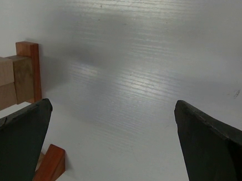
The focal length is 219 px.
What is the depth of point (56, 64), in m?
0.298
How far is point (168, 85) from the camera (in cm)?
23.5
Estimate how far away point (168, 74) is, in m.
0.233
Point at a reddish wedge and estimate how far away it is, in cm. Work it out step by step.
Position in the image: (50, 165)
Endpoints: (41, 162), (62, 173)
Size in pixels = √((62 - 41)² + (173 - 162)²) = 24 px
Actual size ≈ 3.6 cm
Depth = focal length · actual size / size in pixels = 219 · 3.6 / 24 = 32.9 cm
